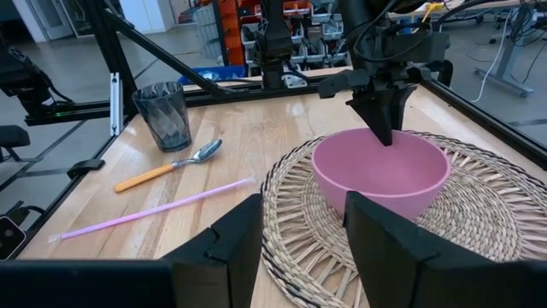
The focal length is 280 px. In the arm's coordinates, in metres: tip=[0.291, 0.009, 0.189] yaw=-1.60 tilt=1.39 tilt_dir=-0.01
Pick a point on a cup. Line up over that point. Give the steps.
Cup: at (158, 98)
Where the gripper would land: below the picture
Offset right in the picture ≈ -0.218 m
Offset up in the picture ≈ 0.371 m
Picture right, in the arm's axes = (cos(yaw), sin(yaw)) = (cos(-1.60), sin(-1.60)) = (-0.029, -1.000)
Picture up, in the arm's axes = (-sin(yaw), cos(yaw)) = (1.000, -0.029)
Move = offset right * picture right + offset up * picture up = -0.218 * (-0.029, -1.000) + 0.371 * (1.000, -0.029) = (0.377, 0.207) m
Target = tip + move = (0.291, 0.009) + (0.377, 0.207) = (0.668, 0.216) m
Distance to move = sqrt(0.377^2 + 0.207^2) = 0.430 m
Already lined up (within 0.02 m)? 0.430 >= 0.02, so no
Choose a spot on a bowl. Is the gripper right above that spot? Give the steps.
Bowl: at (397, 174)
Where the gripper would land: below the picture
Offset right in the picture ≈ 0.132 m
Offset up in the picture ≈ 0.210 m
Picture right, in the arm's axes = (cos(yaw), sin(yaw)) = (cos(-1.60), sin(-1.60)) = (-0.029, -1.000)
Picture up, in the arm's axes = (-sin(yaw), cos(yaw)) = (1.000, -0.029)
Move = offset right * picture right + offset up * picture up = 0.132 * (-0.029, -1.000) + 0.210 * (1.000, -0.029) = (0.206, -0.138) m
Target = tip + move = (0.291, 0.009) + (0.206, -0.138) = (0.497, -0.129) m
Distance to move = sqrt(0.206^2 + (-0.138)^2) = 0.248 m
Lined up (within 0.02 m)? 0.248 >= 0.02, so no
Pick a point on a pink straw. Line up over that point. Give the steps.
Pink straw: at (214, 192)
Where the gripper would land: below the picture
Offset right in the picture ≈ -0.124 m
Offset up in the picture ≈ 0.246 m
Picture right, in the arm's axes = (cos(yaw), sin(yaw)) = (cos(-1.60), sin(-1.60)) = (-0.029, -1.000)
Picture up, in the arm's axes = (-sin(yaw), cos(yaw)) = (1.000, -0.029)
Move = offset right * picture right + offset up * picture up = -0.124 * (-0.029, -1.000) + 0.246 * (1.000, -0.029) = (0.250, 0.117) m
Target = tip + move = (0.291, 0.009) + (0.250, 0.117) = (0.541, 0.126) m
Distance to move = sqrt(0.250^2 + 0.117^2) = 0.276 m
Already lined up (within 0.02 m)? 0.276 >= 0.02, so no
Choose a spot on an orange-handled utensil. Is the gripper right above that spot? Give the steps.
Orange-handled utensil: at (206, 152)
Where the gripper would land: below the picture
Offset right in the picture ≈ -0.152 m
Offset up in the picture ≈ 0.339 m
Picture right, in the arm's axes = (cos(yaw), sin(yaw)) = (cos(-1.60), sin(-1.60)) = (-0.029, -1.000)
Picture up, in the arm's axes = (-sin(yaw), cos(yaw)) = (1.000, -0.029)
Move = offset right * picture right + offset up * picture up = -0.152 * (-0.029, -1.000) + 0.339 * (1.000, -0.029) = (0.343, 0.142) m
Target = tip + move = (0.291, 0.009) + (0.343, 0.142) = (0.634, 0.151) m
Distance to move = sqrt(0.343^2 + 0.142^2) = 0.371 m
Lined up (within 0.02 m)? 0.371 >= 0.02, so no
